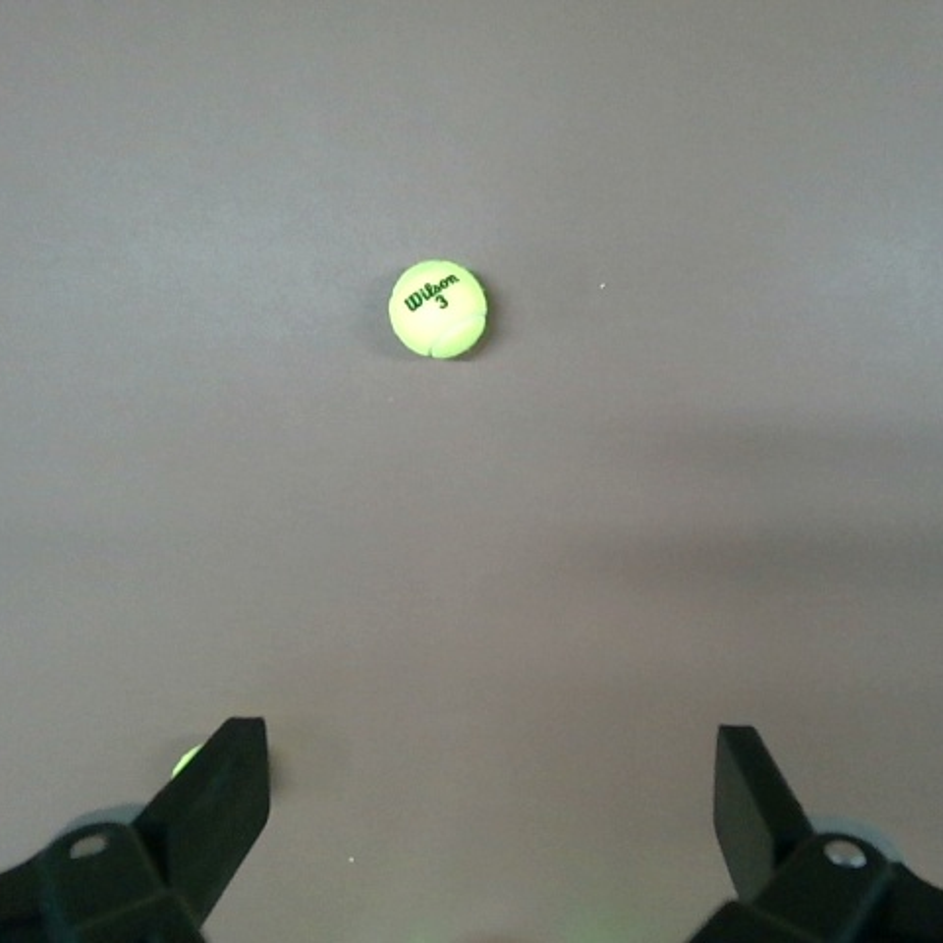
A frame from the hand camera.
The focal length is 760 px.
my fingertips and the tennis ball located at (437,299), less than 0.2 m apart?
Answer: no
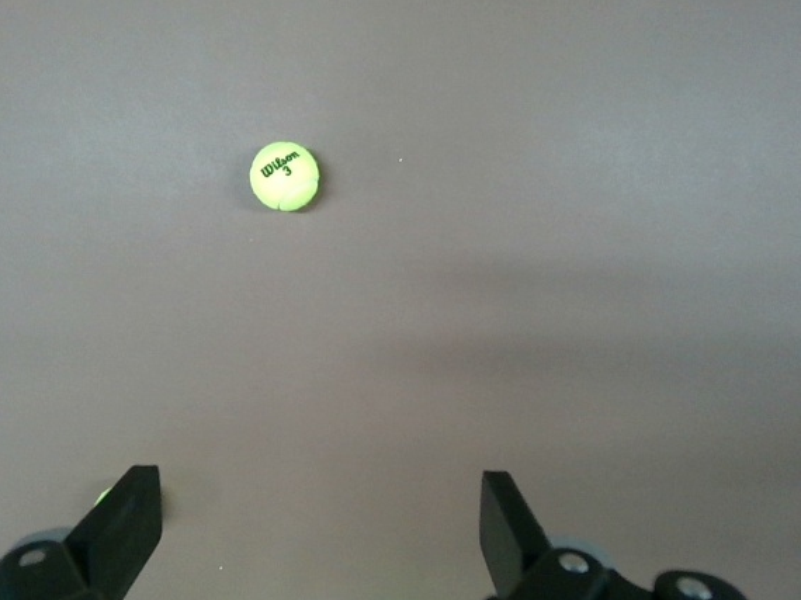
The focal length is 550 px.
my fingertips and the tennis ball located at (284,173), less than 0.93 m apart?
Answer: yes
